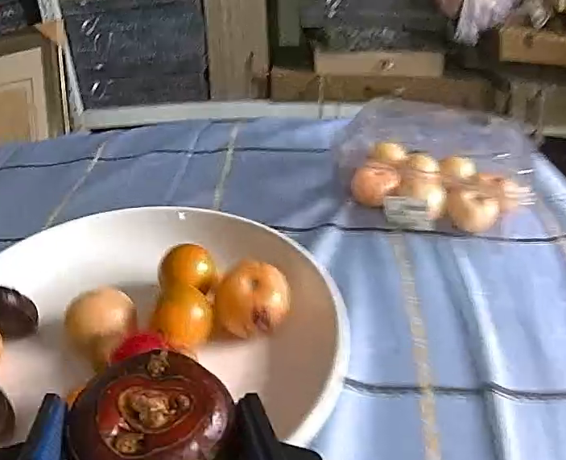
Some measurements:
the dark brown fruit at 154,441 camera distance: 0.101 meters.
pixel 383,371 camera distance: 0.280 meters.
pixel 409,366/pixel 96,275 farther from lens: Pixel 96,275.
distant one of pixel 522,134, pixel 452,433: Pixel 522,134.
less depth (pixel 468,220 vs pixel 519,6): Pixel 468,220.
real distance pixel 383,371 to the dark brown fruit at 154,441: 0.203 meters.
